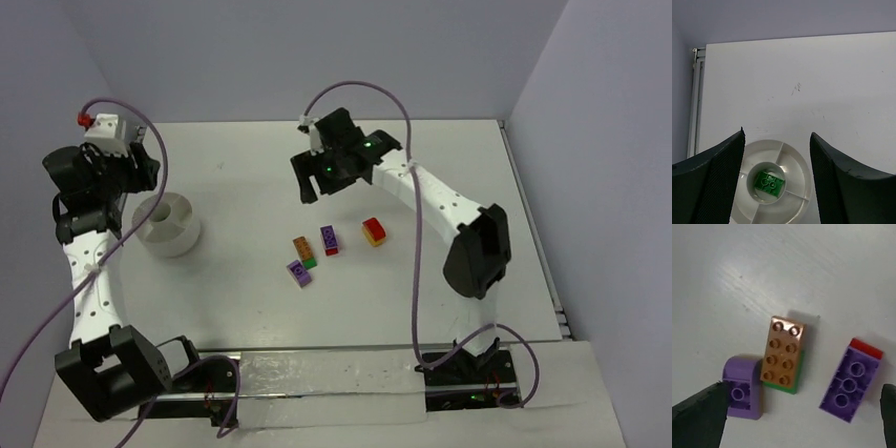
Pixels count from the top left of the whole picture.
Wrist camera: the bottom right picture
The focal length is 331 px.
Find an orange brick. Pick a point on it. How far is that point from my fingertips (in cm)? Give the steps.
Where the fingertips would meet: at (802, 391), depth ≈ 14.9 cm
Orange brick: at (784, 354), depth ≈ 30.6 cm
Ahead = object depth - fingertip depth = 30.6 - 14.9 = 15.7 cm
Right of the fingertips ≈ -2.3 cm
Down from the fingertips ≈ -1.4 cm
Straight-line distance = √(ahead² + right² + down²) = √(15.7² + (-2.3)² + (-1.4)²) = 15.9 cm
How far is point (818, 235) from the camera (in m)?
0.301
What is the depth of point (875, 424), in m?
0.330
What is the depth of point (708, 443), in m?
0.128
